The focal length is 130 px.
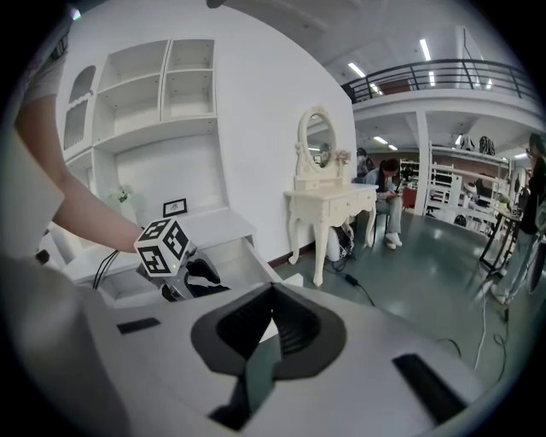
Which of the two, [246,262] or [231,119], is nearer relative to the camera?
[246,262]

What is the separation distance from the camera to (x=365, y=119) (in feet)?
8.391

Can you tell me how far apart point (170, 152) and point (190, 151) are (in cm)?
13.3

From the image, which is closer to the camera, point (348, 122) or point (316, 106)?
point (316, 106)

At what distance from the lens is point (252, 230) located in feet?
1.302

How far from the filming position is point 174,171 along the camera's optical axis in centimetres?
66.0

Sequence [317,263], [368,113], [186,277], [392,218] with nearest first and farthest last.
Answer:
[186,277], [317,263], [392,218], [368,113]

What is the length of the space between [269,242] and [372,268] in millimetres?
1121

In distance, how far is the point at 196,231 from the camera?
0.428 m

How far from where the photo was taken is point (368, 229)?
1.403m

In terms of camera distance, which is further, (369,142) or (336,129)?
(369,142)

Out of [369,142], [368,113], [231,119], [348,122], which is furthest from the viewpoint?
[369,142]

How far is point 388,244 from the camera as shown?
1374mm

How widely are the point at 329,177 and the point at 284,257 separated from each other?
3.184ft

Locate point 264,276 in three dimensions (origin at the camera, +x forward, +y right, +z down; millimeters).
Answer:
(321, -29, 153)

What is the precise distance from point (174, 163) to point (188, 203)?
10.92 inches

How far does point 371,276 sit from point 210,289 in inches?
54.94

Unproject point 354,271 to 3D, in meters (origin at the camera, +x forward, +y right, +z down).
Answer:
(1.114, 0.788, 0.528)

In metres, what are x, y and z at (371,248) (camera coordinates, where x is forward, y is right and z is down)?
(1.416, 1.243, 0.385)

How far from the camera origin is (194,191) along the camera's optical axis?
2.488 feet

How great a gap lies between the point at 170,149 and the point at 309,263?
1540 millimetres

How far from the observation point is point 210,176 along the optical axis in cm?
78.9

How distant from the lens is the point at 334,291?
947 millimetres
